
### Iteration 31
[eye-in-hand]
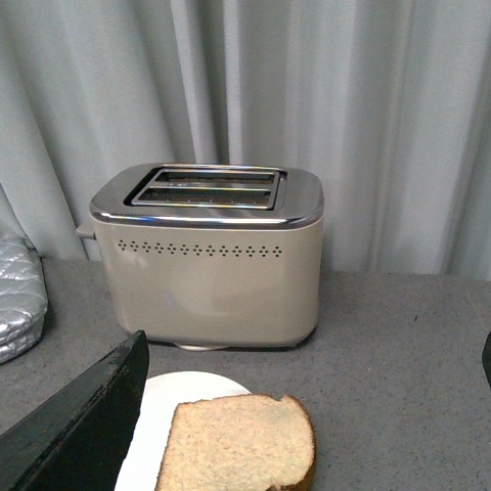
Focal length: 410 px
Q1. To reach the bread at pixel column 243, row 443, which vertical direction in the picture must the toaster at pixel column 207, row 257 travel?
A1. down

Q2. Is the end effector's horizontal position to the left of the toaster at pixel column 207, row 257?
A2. no

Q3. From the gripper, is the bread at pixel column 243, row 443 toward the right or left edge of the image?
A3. left


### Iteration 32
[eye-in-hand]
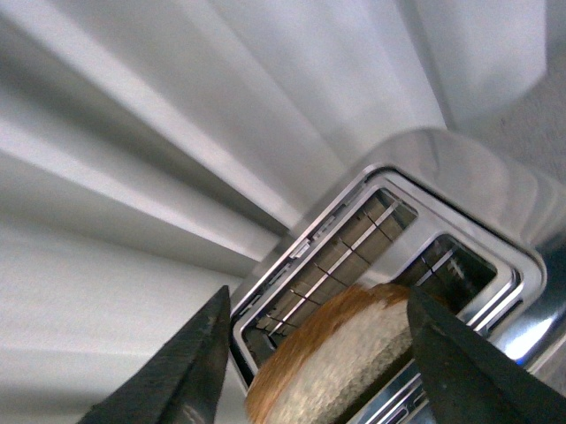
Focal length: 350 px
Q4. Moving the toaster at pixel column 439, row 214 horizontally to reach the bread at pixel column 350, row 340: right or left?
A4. left

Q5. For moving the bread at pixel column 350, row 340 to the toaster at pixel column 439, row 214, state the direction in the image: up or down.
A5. up

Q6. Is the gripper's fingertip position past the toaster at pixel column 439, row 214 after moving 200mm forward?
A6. yes

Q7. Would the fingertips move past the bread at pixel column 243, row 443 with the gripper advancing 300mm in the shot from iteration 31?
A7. yes

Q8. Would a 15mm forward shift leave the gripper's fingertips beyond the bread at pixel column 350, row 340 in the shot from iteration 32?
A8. no

